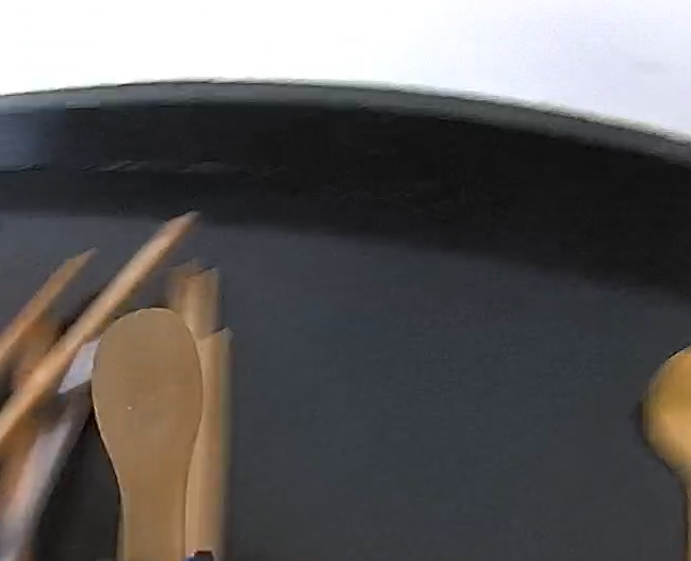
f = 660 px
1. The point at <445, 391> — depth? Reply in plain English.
About 26.6 centimeters from the camera.
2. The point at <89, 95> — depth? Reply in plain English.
About 34.3 centimeters from the camera.
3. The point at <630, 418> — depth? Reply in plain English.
About 25.3 centimeters from the camera.
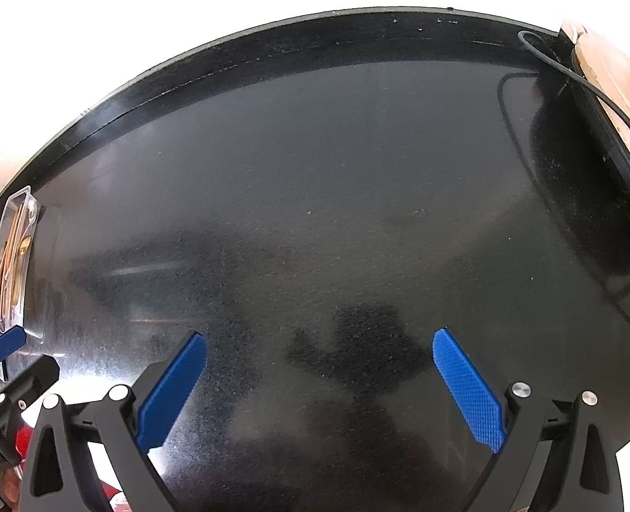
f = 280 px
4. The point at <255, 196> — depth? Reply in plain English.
About 23.7 centimeters from the camera.
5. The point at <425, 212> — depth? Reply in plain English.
About 20.6 centimeters from the camera.
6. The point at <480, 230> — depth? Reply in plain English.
About 19.3 centimeters from the camera.
